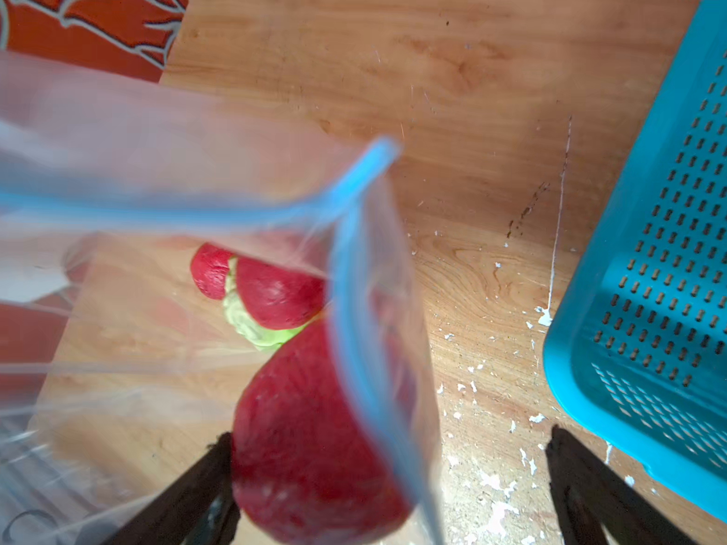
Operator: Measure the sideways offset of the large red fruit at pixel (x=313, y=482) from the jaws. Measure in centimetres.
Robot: Centering the tool tip on the large red fruit at pixel (x=313, y=482) calls for a sideways translation of 1.9 centimetres to the left.
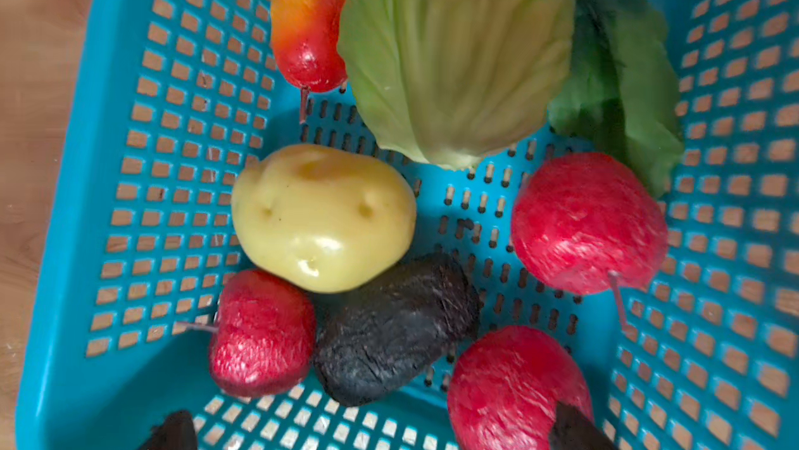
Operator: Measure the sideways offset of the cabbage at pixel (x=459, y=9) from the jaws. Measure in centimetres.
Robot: Centering the tool tip on the cabbage at pixel (x=459, y=9) calls for a sideways translation of 3.0 centimetres to the right.
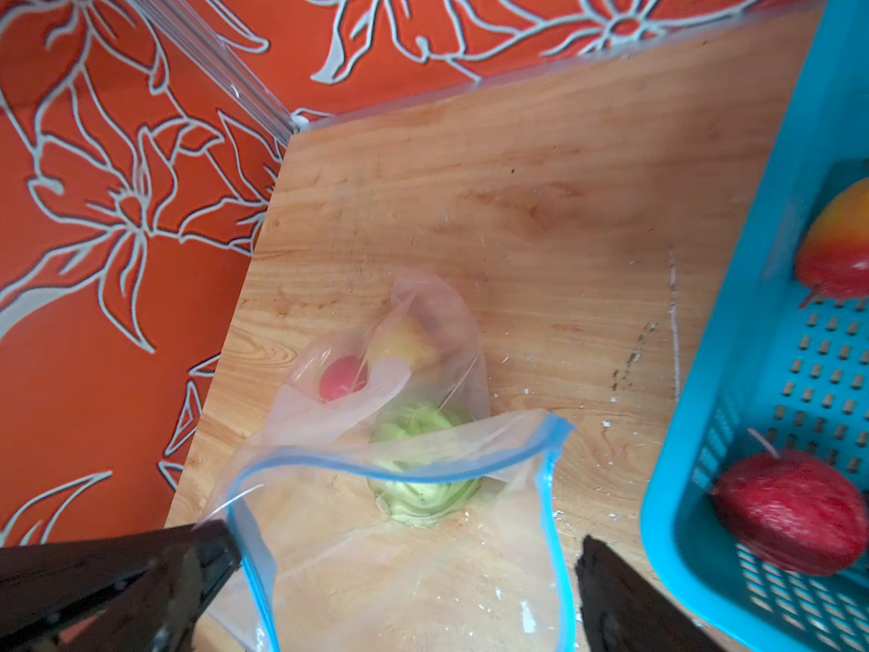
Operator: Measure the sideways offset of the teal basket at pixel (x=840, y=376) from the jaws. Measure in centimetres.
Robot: Centering the tool tip on the teal basket at pixel (x=840, y=376) calls for a sideways translation of 28.3 centimetres to the right.
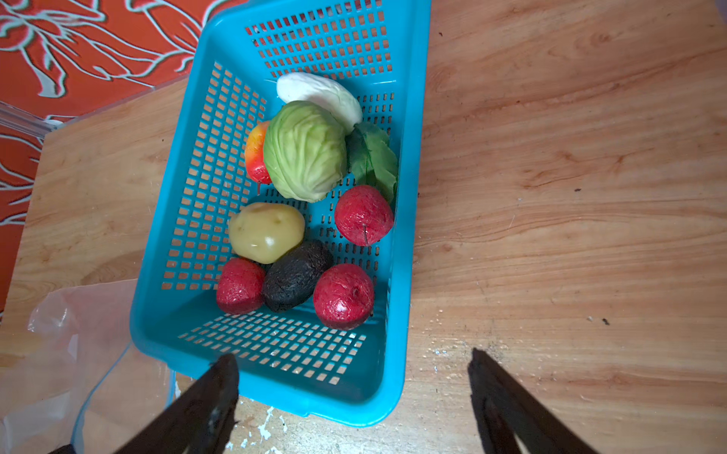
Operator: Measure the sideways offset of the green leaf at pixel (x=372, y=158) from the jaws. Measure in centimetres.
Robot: Centering the tool tip on the green leaf at pixel (x=372, y=158) calls for a sideways translation of 2.2 centimetres to the right.
